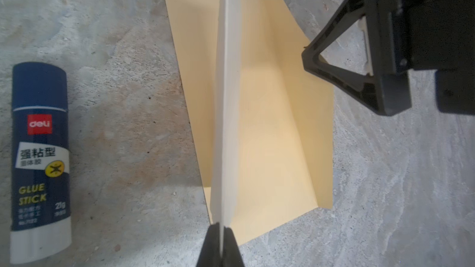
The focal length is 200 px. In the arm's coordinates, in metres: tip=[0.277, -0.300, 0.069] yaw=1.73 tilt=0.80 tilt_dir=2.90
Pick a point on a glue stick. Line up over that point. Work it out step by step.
Glue stick: pixel (40, 162)
Spot straight below the gripper: (182, 213)
Gap right in the picture ≈ -0.083 m
Gap up in the picture ≈ 0.033 m
Picture right, in the arm's axes = (cos(yaw), sin(yaw)) = (cos(1.73), sin(1.73)) = (-0.159, 0.987)
Picture up, in the arm's axes = (-sin(yaw), cos(yaw)) = (-0.987, -0.159)
Move = gap right · picture right + gap up · picture up = -0.083 · (-0.159, 0.987) + 0.033 · (-0.987, -0.159) = (-0.019, -0.087) m
Goal = tip + move = (0.277, -0.300) + (-0.019, -0.087) = (0.258, -0.387) m
Length of the move = √((-0.019)² + (-0.087)²) = 0.089 m
Lined up already (within 0.02 m)? 0.089 ≥ 0.02, so no
